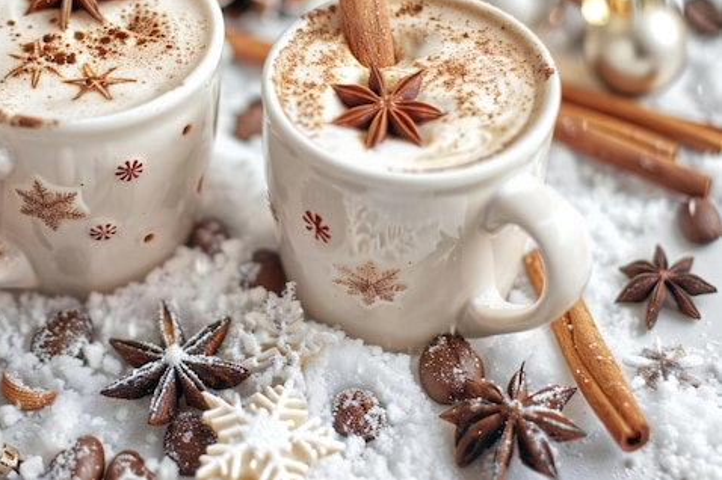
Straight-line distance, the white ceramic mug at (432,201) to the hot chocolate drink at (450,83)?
Around 4.3 centimetres

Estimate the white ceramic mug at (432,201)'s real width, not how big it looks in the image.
Around 7.9 centimetres

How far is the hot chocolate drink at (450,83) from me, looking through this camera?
Around 44.8 centimetres

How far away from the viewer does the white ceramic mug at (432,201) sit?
Around 42.0 centimetres

